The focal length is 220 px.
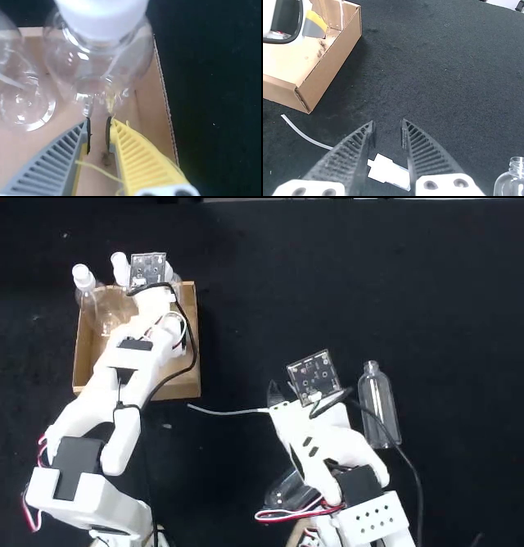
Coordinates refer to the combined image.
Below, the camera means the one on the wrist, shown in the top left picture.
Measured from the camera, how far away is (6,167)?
14.9 cm

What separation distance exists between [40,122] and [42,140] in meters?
0.013

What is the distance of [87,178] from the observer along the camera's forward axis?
15.6 centimetres

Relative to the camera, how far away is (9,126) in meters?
0.156

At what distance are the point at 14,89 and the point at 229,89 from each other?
169 millimetres

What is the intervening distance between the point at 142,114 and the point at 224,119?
0.215ft

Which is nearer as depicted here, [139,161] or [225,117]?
[139,161]

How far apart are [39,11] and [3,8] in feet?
0.096

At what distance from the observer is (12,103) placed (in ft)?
0.519

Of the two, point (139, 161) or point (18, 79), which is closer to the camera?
point (139, 161)

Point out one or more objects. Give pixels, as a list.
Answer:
- capped bottle (96, 54)

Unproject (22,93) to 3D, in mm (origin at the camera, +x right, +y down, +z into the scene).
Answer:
(-81, -3, 161)

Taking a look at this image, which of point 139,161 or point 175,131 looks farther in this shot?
point 175,131

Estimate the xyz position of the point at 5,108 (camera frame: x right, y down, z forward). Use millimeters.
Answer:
(-92, 8, 157)

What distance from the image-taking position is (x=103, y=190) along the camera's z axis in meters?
0.156

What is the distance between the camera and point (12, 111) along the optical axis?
157mm

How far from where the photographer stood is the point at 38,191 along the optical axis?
0.077 meters

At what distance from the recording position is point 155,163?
9.5cm
